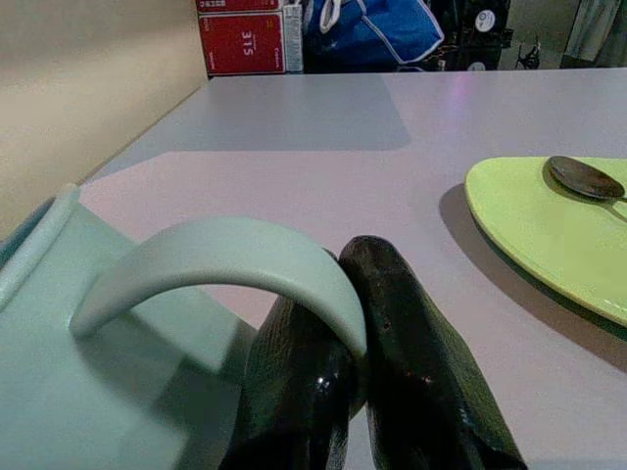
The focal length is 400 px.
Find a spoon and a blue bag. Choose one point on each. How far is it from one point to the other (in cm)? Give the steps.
Spoon: pixel (582, 178), depth ≈ 29.0 cm
Blue bag: pixel (347, 31), depth ≈ 78.3 cm
Gap across the image ≈ 38.2 cm
Depth gap = 78.3 − 29.0 = 49.3 cm
Straight-line distance = √(gap across the image² + depth gap²) = √(38.2² + 49.3²) = 62.4 cm
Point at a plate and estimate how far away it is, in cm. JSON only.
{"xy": [566, 239], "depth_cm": 23.6}
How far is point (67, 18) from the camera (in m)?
0.391
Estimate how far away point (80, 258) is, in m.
0.075
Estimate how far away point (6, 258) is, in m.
0.067
